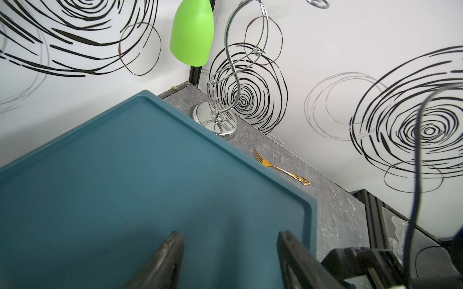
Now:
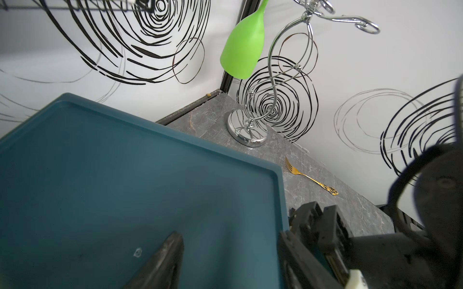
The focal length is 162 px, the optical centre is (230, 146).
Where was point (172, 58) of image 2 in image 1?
[117, 45]
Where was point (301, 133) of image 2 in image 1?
[274, 124]
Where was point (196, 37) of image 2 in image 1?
[146, 22]
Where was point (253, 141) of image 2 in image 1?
[222, 135]
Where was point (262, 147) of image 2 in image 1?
[231, 140]
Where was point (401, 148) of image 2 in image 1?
[370, 133]
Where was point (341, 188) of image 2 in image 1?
[313, 177]
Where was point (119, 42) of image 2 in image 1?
[33, 24]
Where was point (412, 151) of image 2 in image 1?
[380, 135]
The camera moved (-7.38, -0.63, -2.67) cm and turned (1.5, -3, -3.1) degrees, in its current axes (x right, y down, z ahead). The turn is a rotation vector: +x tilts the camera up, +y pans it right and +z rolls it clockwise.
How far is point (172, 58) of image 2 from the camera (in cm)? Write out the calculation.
Same point in image 1: (117, 45)
Lens distortion: small, but non-square pixels can throw off triangulation
Depth by eye ≈ 39.5 cm
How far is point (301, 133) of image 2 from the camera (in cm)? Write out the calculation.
Same point in image 1: (274, 124)
Lens distortion: small
Without the rotation = (274, 124) rotated by (-1.5, 3, 3.1) degrees = (284, 131)
Shift in x = 284 − 301 = -17 px
Pixels from centre = 284 − 230 = 54 px
Depth = (focal length × move right − pixels from centre × move ahead) ÷ shift = (162 × (-7.38) − 54 × (-2.67)) ÷ (-17) = (-1195.56 − (-144.18)) ÷ (-17) = -1051.38 ÷ (-17) = 61.8 cm
